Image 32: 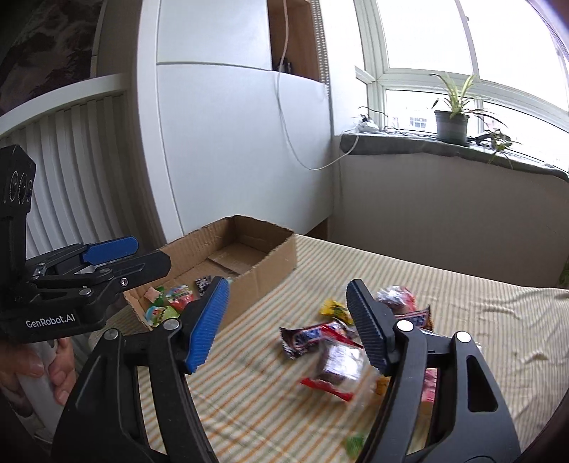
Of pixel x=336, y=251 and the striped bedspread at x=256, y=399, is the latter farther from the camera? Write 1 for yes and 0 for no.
0
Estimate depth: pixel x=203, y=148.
roughly 0.380 m
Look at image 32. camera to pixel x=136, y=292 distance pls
roughly 0.284 m
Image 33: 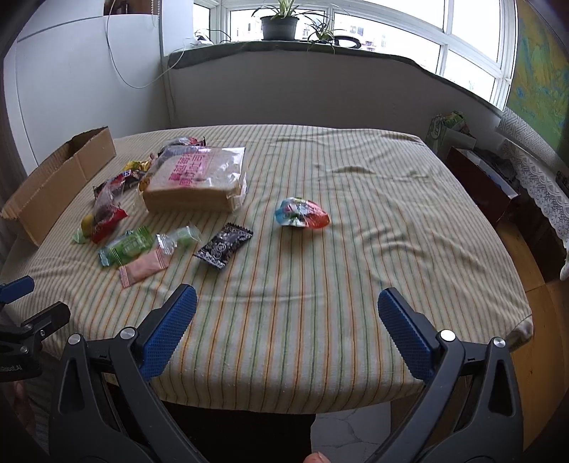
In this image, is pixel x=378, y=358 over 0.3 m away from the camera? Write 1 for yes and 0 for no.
0
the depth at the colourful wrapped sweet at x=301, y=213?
roughly 0.189 m
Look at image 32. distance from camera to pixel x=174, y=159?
roughly 0.339 m
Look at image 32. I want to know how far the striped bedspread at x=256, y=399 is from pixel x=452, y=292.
roughly 0.304 m
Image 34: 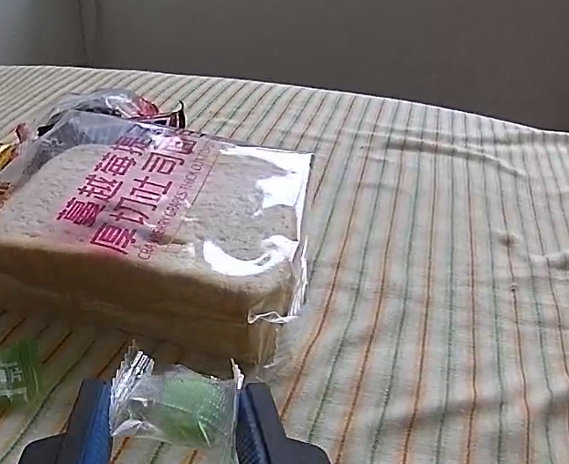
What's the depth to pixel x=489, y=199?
roughly 0.258 m
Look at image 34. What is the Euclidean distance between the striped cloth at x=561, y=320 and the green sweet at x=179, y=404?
roughly 0.149 m
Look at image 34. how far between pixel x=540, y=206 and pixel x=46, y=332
roughly 0.237 m
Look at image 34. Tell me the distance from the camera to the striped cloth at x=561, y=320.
roughly 0.187 m
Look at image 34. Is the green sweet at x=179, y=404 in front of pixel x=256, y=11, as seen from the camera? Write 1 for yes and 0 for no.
1
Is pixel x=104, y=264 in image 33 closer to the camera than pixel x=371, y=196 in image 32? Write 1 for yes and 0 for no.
1
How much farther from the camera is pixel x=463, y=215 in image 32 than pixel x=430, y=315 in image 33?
0.406 m
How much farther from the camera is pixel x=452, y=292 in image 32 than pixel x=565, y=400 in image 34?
0.098 m
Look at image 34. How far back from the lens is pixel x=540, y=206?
roughly 0.259 m
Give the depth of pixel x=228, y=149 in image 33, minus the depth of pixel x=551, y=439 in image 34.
0.091 m
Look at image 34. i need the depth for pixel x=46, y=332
roughly 0.161 m
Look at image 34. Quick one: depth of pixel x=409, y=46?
roughly 0.712 m
